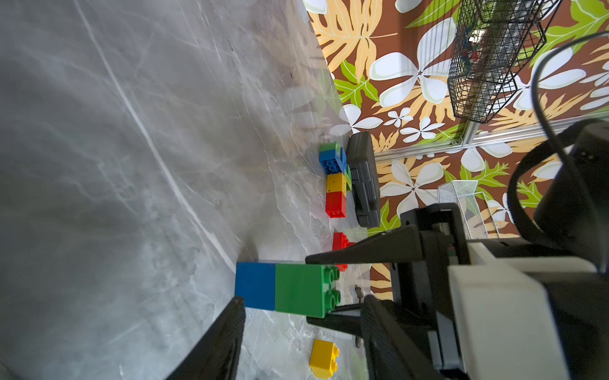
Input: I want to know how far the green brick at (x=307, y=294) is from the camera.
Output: 0.147m
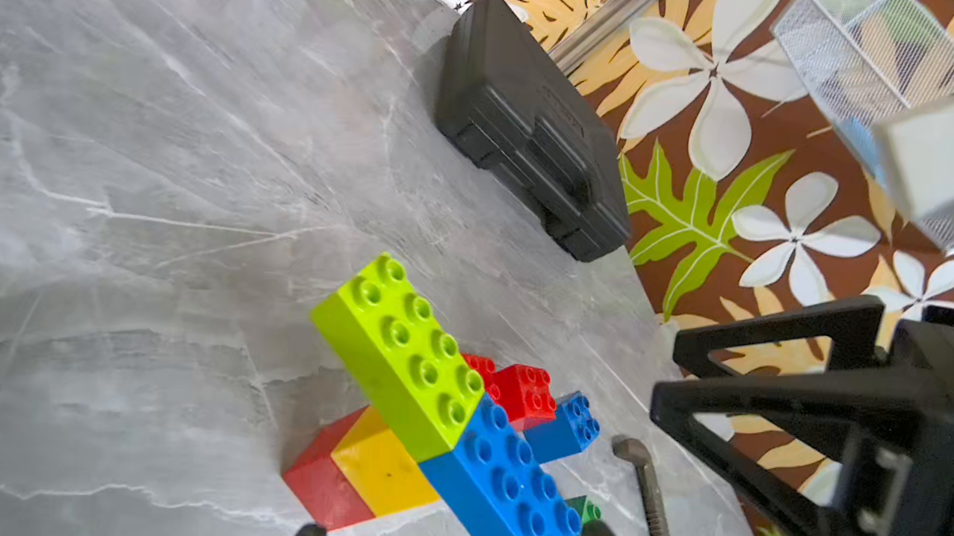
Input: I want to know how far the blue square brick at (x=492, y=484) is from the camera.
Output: 0.175m
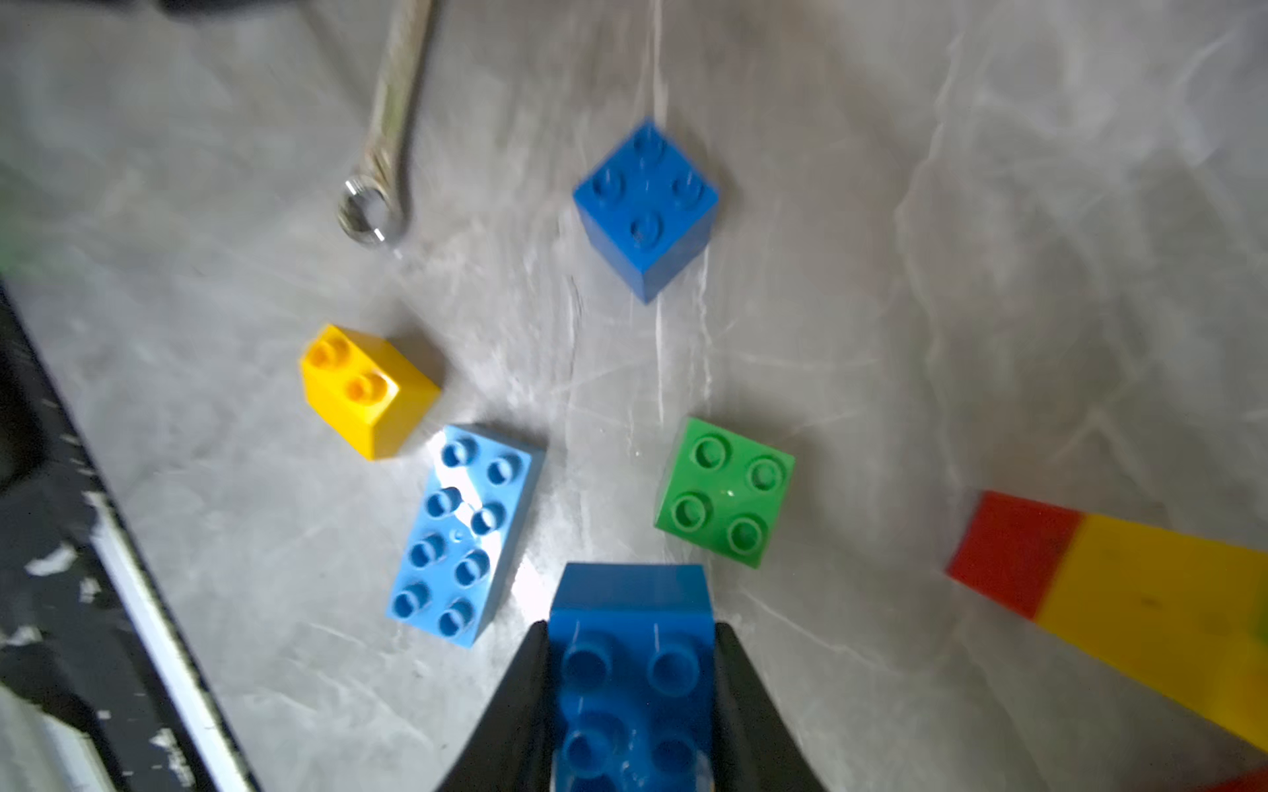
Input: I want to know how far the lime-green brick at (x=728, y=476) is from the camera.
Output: 0.125m
